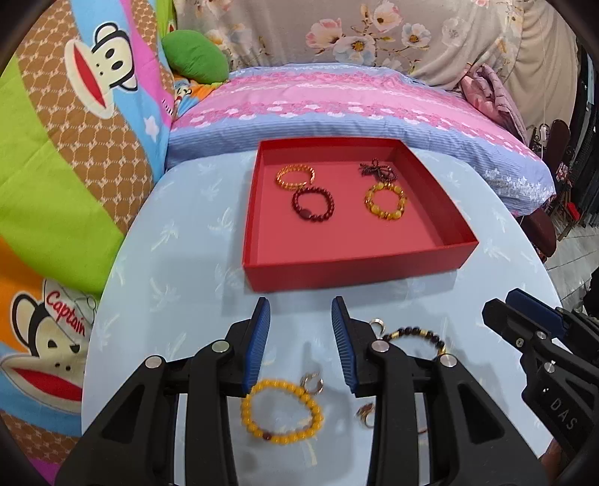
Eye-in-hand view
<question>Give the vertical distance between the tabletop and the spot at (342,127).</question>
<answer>2.0 cm</answer>
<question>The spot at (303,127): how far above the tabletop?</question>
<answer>2.0 cm</answer>
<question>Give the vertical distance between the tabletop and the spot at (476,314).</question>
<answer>0.0 cm</answer>
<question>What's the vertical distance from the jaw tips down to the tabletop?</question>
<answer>8.2 cm</answer>
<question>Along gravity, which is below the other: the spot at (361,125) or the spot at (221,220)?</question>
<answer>The spot at (221,220)</answer>
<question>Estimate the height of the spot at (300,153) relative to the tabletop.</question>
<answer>2.1 cm</answer>
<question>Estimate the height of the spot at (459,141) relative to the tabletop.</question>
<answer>2.2 cm</answer>
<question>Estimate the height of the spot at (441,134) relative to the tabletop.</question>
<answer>2.7 cm</answer>
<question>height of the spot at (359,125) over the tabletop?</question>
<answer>2.6 cm</answer>
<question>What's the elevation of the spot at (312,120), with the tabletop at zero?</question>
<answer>3.3 cm</answer>
